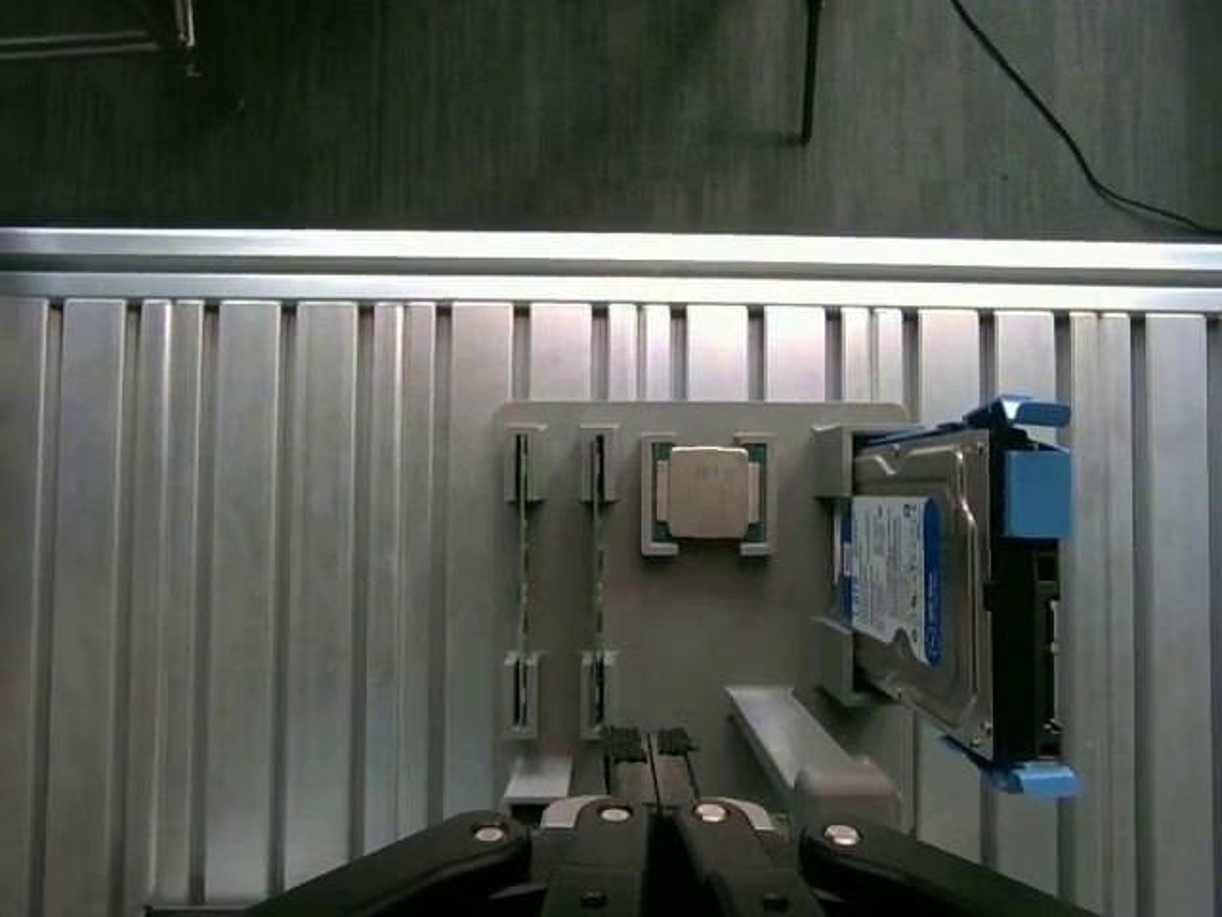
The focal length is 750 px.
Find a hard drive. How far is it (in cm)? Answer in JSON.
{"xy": [948, 600], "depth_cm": 25.0}
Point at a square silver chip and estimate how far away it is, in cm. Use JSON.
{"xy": [707, 501], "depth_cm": 35.9}
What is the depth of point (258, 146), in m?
1.217
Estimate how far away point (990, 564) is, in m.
0.226
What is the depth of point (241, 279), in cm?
38.1
